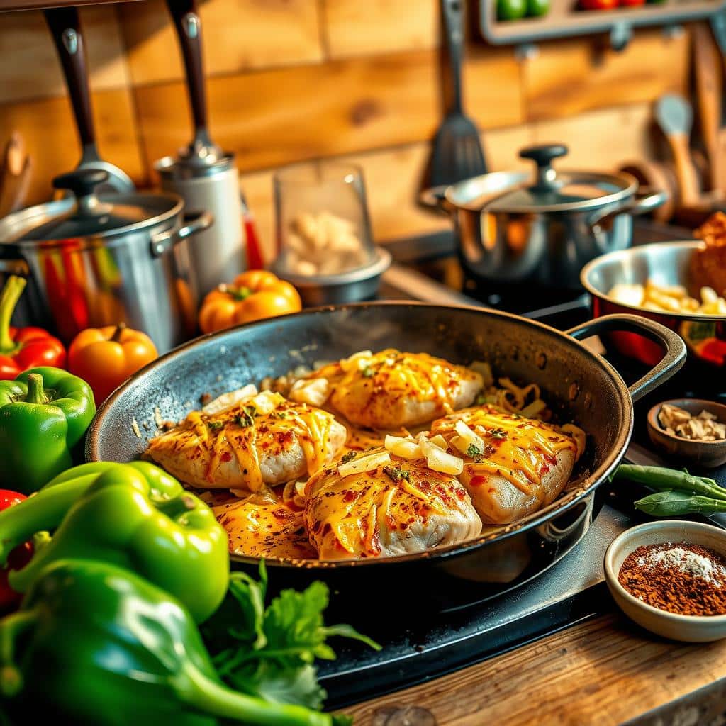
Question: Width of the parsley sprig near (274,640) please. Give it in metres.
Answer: ~0.080 m

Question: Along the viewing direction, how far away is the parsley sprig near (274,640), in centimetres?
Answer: ~55.5 cm

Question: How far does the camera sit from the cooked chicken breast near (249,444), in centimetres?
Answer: ~71.7 cm

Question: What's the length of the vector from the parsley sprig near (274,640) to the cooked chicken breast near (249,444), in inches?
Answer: ~7.2 in

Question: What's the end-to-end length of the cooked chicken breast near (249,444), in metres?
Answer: ~0.122 m

